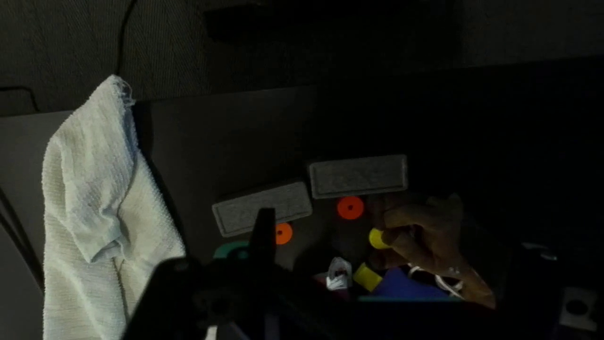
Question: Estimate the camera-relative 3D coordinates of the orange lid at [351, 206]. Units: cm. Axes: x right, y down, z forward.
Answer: 6.5, 4.7, 47.5

